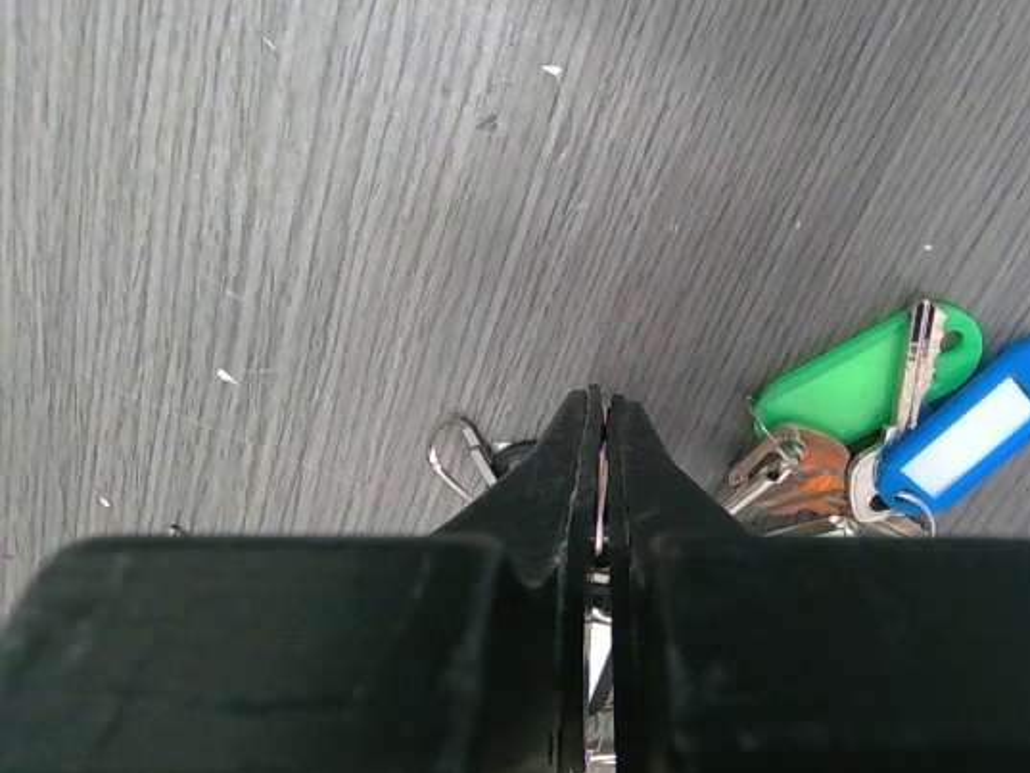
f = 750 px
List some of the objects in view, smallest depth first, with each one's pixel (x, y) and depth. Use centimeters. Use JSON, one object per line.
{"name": "silver key", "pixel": [927, 319], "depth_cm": 14.4}
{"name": "green key tag", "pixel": [846, 394], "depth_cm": 15.4}
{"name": "orange key tag", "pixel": [816, 484], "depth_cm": 16.2}
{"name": "silver key", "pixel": [766, 474], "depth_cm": 16.3}

